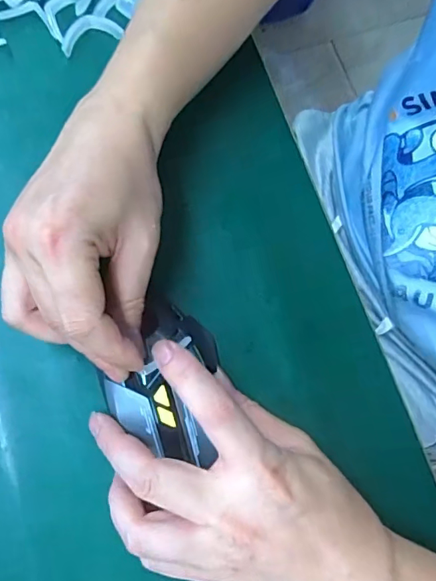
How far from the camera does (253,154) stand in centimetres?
35.4

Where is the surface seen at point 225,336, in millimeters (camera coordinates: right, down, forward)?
(2, 30, 313)

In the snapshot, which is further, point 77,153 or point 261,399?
point 261,399

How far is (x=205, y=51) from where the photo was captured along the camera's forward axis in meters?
0.290

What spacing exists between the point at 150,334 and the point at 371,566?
15.9cm

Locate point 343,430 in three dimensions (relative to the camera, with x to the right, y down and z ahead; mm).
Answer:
(72, 84, 300)

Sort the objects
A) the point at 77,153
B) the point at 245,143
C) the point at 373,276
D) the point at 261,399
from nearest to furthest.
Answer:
the point at 77,153, the point at 261,399, the point at 245,143, the point at 373,276

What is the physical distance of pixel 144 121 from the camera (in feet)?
0.833

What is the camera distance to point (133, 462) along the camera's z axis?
239 mm

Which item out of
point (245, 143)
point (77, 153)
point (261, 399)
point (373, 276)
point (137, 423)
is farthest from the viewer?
point (373, 276)

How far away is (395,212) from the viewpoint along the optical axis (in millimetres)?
359

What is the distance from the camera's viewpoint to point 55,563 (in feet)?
0.882

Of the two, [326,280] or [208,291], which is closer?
[208,291]

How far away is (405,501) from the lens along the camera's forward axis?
286mm

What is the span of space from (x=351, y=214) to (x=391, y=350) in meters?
0.120

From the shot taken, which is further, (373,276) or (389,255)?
(373,276)

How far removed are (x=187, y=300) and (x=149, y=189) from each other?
8.7cm

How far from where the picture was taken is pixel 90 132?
0.243 metres

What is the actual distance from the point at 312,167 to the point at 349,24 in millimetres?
897

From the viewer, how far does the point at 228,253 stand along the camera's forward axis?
33.8cm

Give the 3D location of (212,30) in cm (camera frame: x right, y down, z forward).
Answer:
(-0.6, -15.4, 28.4)

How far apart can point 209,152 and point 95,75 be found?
0.105 m

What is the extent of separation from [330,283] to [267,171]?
9.3cm
